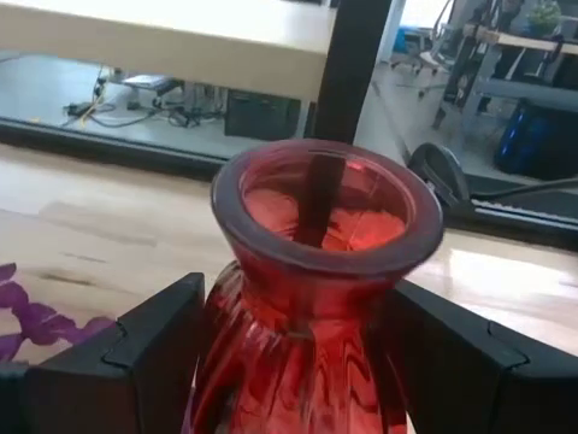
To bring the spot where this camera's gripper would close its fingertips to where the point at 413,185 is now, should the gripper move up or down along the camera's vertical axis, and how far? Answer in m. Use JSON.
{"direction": "up", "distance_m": 0.026}

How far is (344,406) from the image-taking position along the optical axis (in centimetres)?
7.9

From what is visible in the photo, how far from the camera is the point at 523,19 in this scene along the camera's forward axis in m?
2.885

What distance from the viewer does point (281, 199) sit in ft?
0.308

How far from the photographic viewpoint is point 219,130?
9.133ft

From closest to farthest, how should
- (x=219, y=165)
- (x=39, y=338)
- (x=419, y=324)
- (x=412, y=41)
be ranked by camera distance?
(x=419, y=324) < (x=39, y=338) < (x=219, y=165) < (x=412, y=41)

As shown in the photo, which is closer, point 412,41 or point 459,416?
point 459,416

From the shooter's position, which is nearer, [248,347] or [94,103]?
[248,347]

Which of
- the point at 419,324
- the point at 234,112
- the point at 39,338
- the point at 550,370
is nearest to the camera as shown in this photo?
the point at 550,370

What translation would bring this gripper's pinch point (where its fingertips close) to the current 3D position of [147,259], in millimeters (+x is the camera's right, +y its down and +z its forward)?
(-90, 8, 130)

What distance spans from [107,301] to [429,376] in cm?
17.8

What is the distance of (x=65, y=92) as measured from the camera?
115.15 inches

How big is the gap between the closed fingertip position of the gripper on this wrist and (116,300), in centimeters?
13.9

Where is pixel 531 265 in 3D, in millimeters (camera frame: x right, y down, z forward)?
(183, 37, 314)

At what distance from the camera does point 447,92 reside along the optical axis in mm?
3622

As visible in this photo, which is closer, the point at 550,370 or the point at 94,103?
the point at 550,370

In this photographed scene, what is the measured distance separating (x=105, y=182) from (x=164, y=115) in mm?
2765

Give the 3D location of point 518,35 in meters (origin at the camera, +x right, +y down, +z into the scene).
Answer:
(1.514, -1.206, 2.737)

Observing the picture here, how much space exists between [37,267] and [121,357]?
0.655 feet

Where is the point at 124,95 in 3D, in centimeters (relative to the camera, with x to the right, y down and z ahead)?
(-134.8, -99.2, 307.8)

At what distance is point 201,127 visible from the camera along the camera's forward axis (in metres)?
2.774

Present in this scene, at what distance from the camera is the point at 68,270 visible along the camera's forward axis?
0.219 m

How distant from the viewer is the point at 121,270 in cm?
22.7

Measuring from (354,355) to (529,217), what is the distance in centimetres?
32.4

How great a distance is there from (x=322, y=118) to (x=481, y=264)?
0.818 ft

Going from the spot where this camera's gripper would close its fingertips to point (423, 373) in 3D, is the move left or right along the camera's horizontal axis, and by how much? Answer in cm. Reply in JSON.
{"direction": "right", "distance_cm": 2.7}

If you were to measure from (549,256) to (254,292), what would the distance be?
331 millimetres
